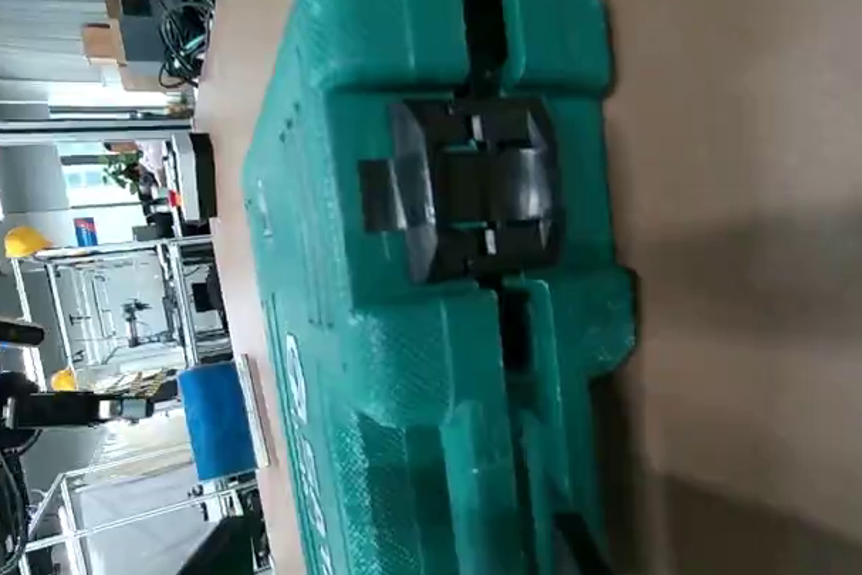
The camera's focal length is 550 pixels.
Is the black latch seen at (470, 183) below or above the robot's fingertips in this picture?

above

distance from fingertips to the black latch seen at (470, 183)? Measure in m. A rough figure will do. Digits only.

0.09

